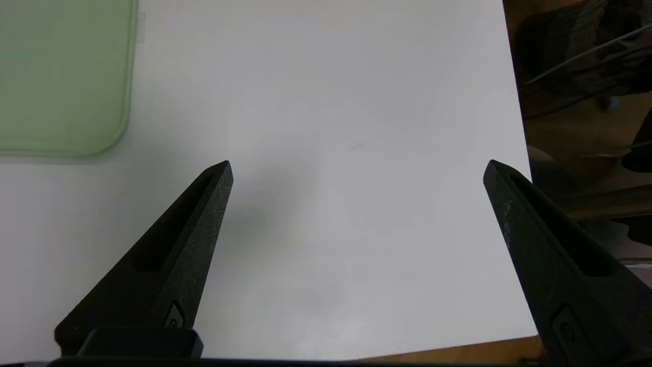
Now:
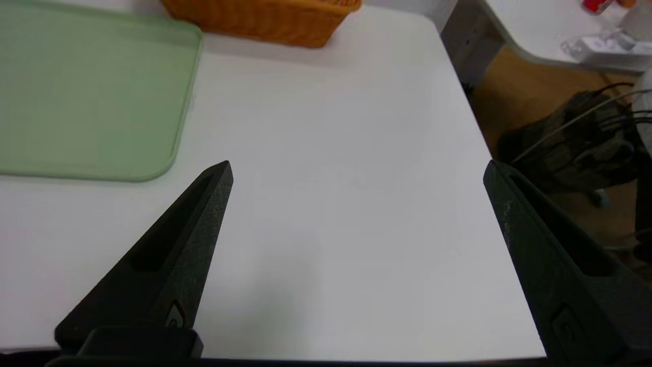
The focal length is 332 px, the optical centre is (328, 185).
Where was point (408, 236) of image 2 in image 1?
[409, 214]
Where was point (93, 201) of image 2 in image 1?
[30, 183]
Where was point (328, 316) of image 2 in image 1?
[316, 308]
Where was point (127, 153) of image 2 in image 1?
[62, 112]
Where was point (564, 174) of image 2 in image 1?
[583, 78]
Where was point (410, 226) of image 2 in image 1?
[412, 200]
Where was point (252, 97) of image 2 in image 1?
[223, 16]
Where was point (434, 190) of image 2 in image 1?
[445, 154]
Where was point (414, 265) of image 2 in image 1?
[412, 248]
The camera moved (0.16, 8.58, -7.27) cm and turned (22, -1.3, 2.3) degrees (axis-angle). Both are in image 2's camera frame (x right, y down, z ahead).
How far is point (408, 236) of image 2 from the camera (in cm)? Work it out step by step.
In image 1: (409, 214)
Lens distortion: small
Corrected for the turn = (409, 214) rotated by (-22, 1.3, -2.3) degrees = (431, 351)
Disparity in y = 351 - 236 = 115 px
Pixels from centre = 351 - 185 = 166 px
Depth = (focal length * move down - pixels from centre * move ahead) / disparity = (332 * 8.58 - 166 * (-7.27)) / 115 = (2848.56 - (-1206.82)) / 115 = 4055.38 / 115 = 35.3 cm
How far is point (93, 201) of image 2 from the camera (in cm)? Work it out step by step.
In image 1: (30, 183)
Lens distortion: small
Corrected for the turn = (30, 183) rotated by (-22, 1.3, -2.3) degrees = (22, 329)
Disparity in y = 329 - 201 = 128 px
Pixels from centre = 329 - 185 = 144 px
Depth = (focal length * move down - pixels from centre * move ahead) / disparity = (332 * 8.58 - 144 * (-7.27)) / 128 = (2848.56 - (-1046.88)) / 128 = 3895.44 / 128 = 30.4 cm
